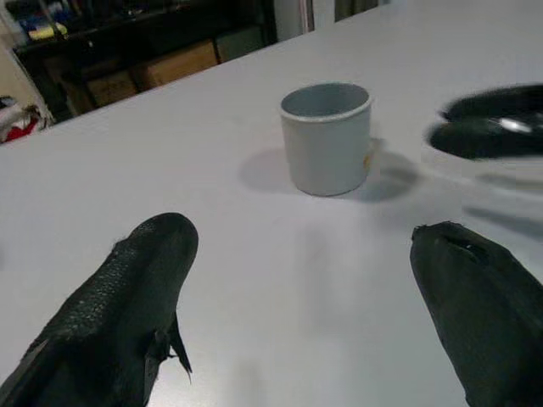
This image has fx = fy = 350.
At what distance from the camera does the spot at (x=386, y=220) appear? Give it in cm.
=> The depth is 27.7 cm.
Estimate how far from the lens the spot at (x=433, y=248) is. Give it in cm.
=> Approximately 9.0 cm.
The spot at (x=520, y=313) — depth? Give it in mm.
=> Around 62 mm.
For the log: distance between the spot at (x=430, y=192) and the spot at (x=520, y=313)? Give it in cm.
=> Estimated: 24.8 cm.
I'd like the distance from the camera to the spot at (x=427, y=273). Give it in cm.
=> That's 9.2 cm.
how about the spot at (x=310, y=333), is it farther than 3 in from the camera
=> Yes
